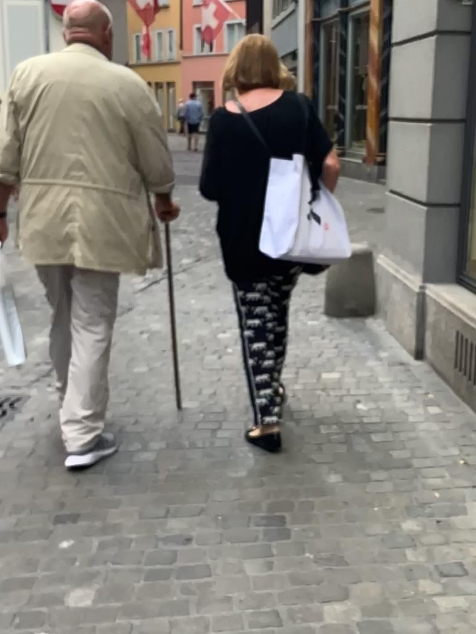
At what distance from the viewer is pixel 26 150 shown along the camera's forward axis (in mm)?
3559

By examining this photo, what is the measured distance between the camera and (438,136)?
4.83m

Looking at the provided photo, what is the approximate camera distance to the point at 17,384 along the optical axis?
15.5ft

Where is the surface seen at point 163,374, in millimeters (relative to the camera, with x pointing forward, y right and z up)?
(4698, -350, -276)

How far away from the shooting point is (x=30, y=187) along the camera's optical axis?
3.58 metres

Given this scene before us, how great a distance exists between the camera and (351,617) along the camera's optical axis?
249 centimetres

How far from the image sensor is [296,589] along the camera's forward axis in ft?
8.70

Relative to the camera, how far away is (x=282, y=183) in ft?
11.8

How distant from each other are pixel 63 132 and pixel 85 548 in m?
1.46

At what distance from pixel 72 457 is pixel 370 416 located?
124cm

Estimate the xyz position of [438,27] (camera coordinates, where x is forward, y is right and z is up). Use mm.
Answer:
(4724, 971, 1406)

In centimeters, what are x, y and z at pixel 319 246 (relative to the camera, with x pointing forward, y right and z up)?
(362, 30, 26)

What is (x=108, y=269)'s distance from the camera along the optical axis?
365 centimetres

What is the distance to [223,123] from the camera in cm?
371

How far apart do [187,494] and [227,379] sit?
130cm
